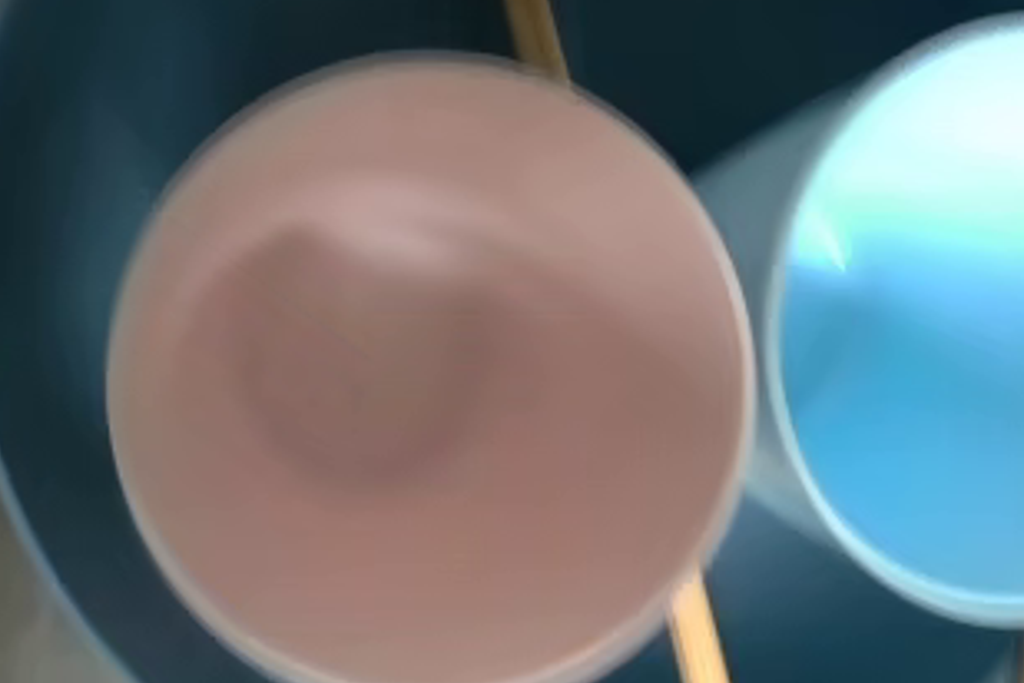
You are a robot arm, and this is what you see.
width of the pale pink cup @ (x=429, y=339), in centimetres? 7.6 cm.
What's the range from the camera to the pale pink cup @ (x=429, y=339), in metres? 0.136 m.
